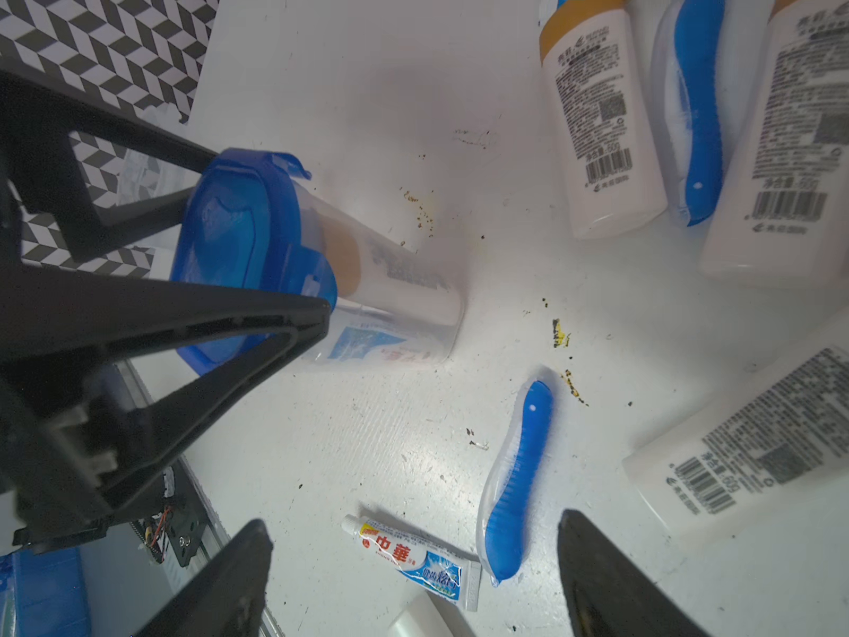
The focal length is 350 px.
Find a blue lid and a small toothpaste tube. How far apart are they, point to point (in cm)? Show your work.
Blue lid: pixel (239, 244), depth ≈ 13.2 cm
Small toothpaste tube: pixel (447, 574), depth ≈ 21.6 cm
Offset across the image ≈ 19.0 cm
Depth offset = 21.6 - 13.2 = 8.4 cm
Straight-line distance = √(offset across the image² + depth offset²) = √(19.0² + 8.4²) = 20.8 cm
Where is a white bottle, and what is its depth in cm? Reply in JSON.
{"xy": [589, 60], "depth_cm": 18.0}
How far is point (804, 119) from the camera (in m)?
0.132
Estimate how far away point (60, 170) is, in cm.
13.5
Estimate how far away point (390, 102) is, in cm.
28.9
